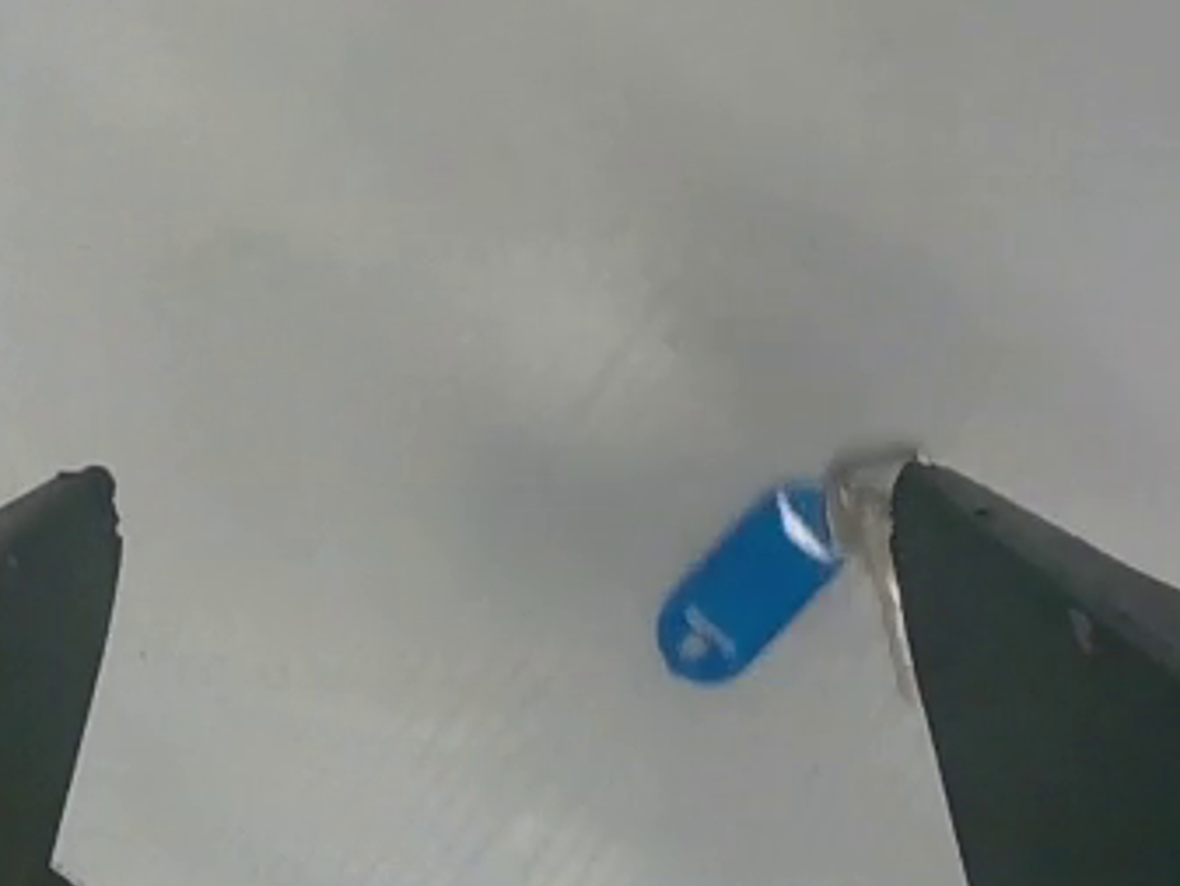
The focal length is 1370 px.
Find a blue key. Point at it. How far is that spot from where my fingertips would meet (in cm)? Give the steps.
Where the fingertips would meet: pixel (502, 495), depth ≈ 14.9 cm
Blue key: pixel (772, 562), depth ≈ 28.9 cm
Ahead = object depth − fingertip depth = 28.9 − 14.9 = 14.0 cm
Right of the fingertips ≈ 5.6 cm
Down from the fingertips ≈ 3.1 cm
Straight-line distance = √(ahead² + right² + down²) = √(14.0² + 5.6² + 3.1²) = 15.4 cm
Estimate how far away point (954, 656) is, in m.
0.131
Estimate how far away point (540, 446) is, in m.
0.301
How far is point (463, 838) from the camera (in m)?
0.300
